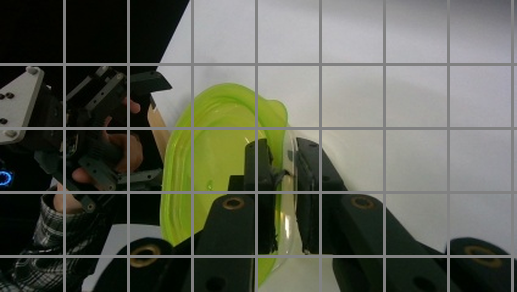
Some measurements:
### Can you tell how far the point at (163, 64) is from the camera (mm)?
I'd estimate 433 mm.

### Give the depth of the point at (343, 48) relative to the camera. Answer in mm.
I'd estimate 175 mm.

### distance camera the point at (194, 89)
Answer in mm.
325 mm, roughly.

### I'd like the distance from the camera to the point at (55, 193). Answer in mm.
It's about 307 mm away.

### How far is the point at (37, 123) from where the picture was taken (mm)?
Estimated at 215 mm.

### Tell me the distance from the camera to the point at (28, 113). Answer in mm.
Maybe 202 mm.

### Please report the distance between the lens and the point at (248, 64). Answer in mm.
I'd say 253 mm.

